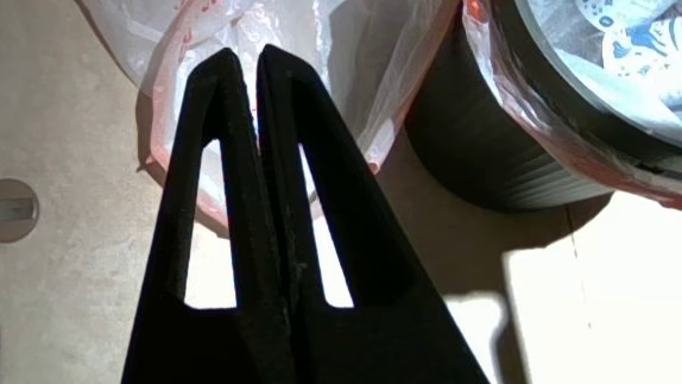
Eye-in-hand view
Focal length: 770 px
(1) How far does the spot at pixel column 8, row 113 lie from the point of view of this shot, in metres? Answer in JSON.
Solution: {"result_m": 0.733}
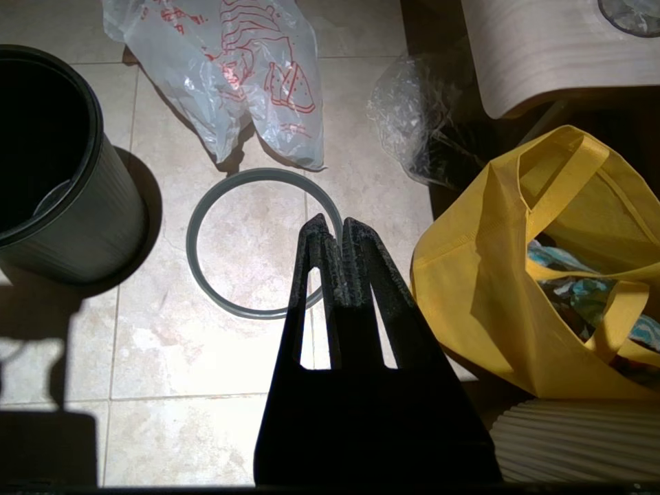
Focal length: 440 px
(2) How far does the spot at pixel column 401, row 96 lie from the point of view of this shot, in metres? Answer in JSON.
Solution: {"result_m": 0.802}
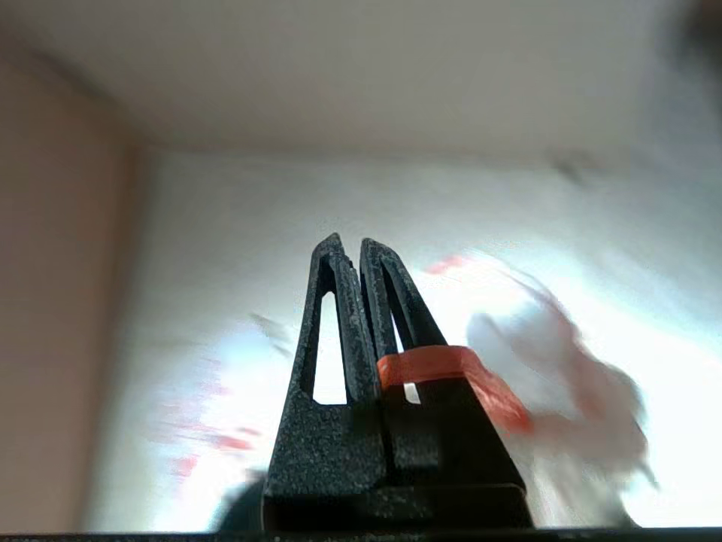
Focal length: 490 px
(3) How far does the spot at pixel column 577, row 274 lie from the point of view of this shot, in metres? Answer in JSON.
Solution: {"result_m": 0.774}
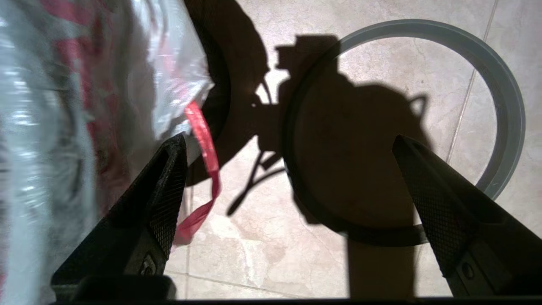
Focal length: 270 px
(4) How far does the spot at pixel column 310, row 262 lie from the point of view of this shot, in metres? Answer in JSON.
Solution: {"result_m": 0.372}
